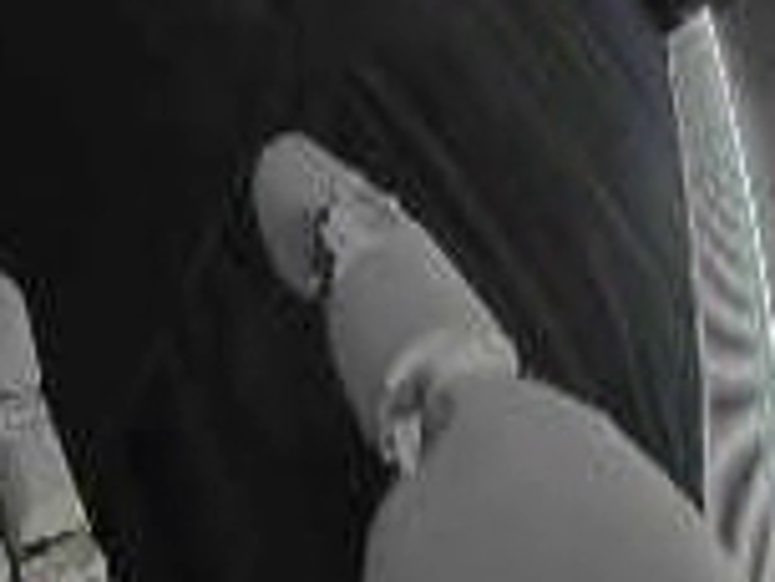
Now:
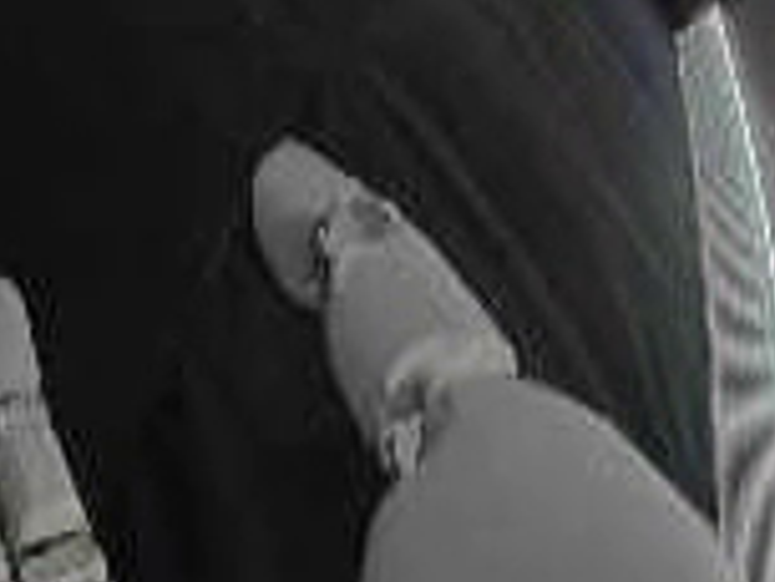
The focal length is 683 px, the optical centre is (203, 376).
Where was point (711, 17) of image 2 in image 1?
[701, 19]
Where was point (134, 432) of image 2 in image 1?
[118, 433]
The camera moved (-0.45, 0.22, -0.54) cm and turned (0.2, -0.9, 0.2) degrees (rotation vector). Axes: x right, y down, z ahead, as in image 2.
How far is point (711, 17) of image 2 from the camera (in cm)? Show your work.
In image 1: (701, 19)
Lens distortion: too large to triangulate
Depth ≈ 227.1 cm
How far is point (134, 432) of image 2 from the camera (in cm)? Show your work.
In image 1: (118, 433)
Lens distortion: too large to triangulate
Depth ≈ 61.3 cm
